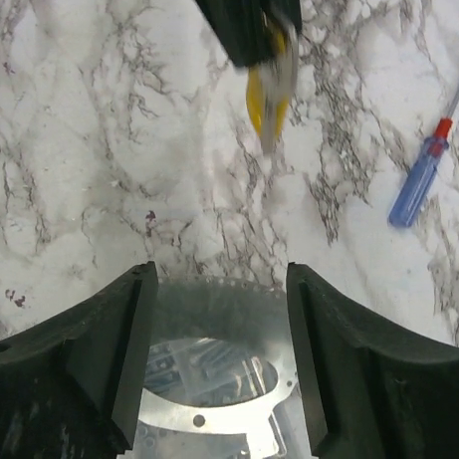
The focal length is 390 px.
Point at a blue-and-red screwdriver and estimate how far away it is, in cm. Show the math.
Location: (422, 174)
Endpoints: (425, 139), (446, 149)
Size in pixels = sqrt((446 - 425)^2 + (149 - 139)^2) = 23 px
Physical size ≈ 2.3 cm
Depth = focal length * physical size / size in pixels = 390 * 2.3 / 23 = 39.0 cm
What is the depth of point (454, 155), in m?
0.399
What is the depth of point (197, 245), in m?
0.362
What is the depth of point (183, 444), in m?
0.331
